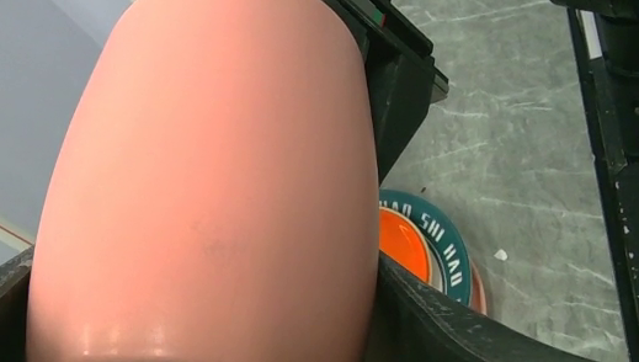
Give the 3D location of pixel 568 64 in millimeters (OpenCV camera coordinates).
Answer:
(223, -106, 521)

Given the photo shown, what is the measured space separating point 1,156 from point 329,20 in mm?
747

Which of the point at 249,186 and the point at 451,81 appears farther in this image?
the point at 451,81

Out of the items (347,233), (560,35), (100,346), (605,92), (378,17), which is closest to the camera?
(100,346)

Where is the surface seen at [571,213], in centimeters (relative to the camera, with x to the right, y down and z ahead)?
(19.1, 2.5, 43.8)

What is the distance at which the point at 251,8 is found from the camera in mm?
122

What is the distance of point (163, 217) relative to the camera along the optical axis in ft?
0.297

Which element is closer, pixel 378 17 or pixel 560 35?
pixel 378 17

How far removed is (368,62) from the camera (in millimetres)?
195

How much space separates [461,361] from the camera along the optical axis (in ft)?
0.258

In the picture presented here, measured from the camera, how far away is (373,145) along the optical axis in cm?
13.1

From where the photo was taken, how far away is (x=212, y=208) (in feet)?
0.304

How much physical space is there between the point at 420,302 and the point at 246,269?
0.034m

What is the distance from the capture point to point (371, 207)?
0.118 metres

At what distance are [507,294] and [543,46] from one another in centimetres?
25.9

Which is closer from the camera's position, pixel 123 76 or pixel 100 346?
pixel 100 346

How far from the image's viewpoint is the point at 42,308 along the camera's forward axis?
3.49 inches

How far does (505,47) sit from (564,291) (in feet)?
0.890

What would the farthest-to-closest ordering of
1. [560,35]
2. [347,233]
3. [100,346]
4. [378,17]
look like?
[560,35], [378,17], [347,233], [100,346]

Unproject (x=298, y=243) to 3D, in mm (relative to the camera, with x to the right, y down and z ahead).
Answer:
(-4, 11, 97)

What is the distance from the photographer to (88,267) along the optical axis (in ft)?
0.287

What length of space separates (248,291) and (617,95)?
458 mm

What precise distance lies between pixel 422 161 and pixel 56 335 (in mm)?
481
